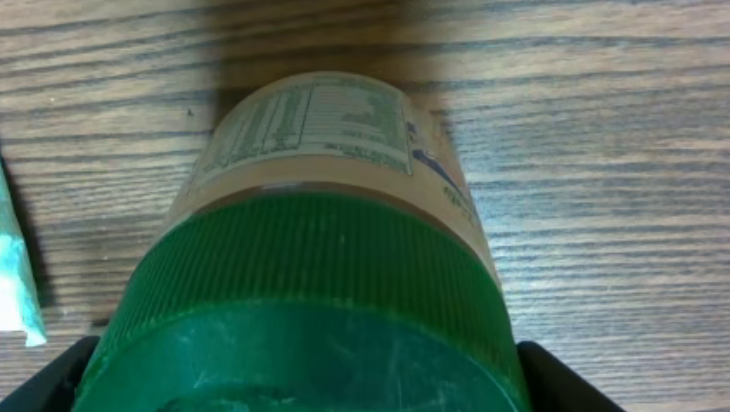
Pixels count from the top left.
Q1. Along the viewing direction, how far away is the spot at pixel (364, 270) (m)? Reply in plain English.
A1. From where the picture was taken, the spot at pixel (364, 270) is about 0.066 m away.

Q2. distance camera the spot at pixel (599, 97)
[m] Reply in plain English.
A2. The range from the camera to the spot at pixel (599, 97) is 0.140 m.

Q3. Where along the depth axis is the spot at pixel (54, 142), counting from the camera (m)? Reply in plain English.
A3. The depth of the spot at pixel (54, 142) is 0.145 m.

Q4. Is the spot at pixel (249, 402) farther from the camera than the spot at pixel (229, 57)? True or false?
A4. False

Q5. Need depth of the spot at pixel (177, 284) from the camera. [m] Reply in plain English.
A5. Measured from the camera, the spot at pixel (177, 284) is 0.066 m away.

